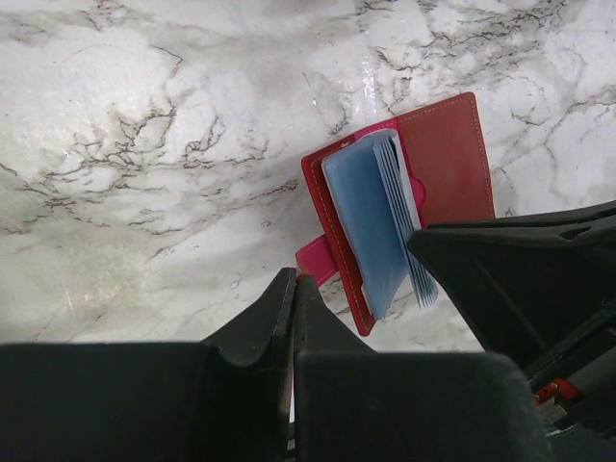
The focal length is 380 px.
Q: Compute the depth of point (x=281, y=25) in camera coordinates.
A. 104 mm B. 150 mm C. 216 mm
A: C.
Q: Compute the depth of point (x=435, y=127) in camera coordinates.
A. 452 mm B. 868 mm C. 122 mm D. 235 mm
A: D.
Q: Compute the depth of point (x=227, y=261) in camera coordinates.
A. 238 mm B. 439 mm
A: A.
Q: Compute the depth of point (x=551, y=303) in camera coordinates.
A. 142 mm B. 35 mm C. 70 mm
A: A.
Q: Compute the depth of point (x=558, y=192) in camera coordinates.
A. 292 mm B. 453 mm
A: A.
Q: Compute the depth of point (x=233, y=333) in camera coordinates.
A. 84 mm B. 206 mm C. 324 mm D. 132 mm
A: A.
